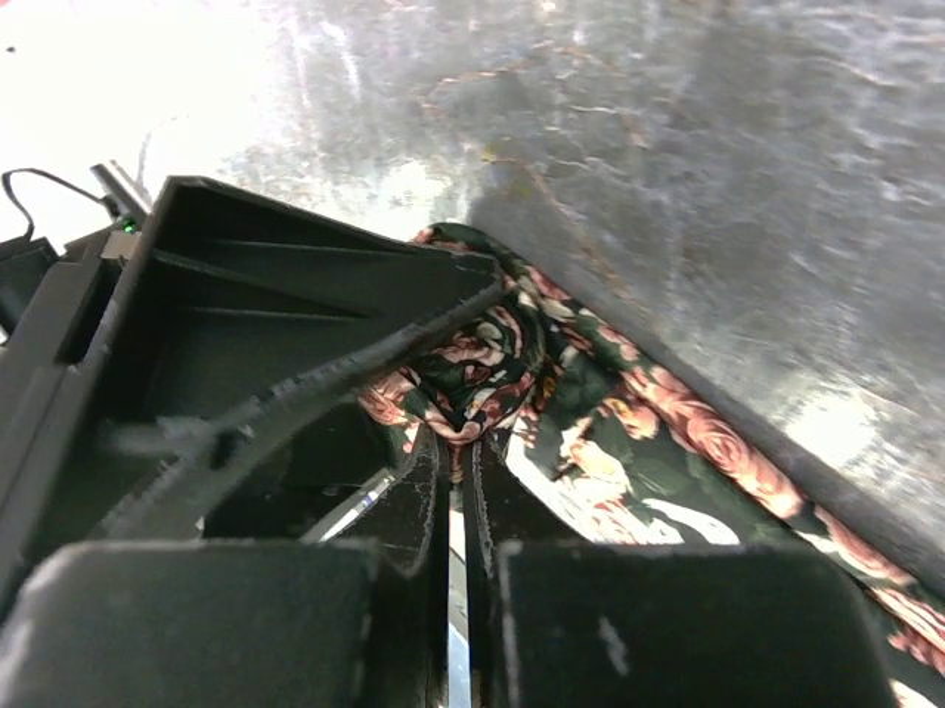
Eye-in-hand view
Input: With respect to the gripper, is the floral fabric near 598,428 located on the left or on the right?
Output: right
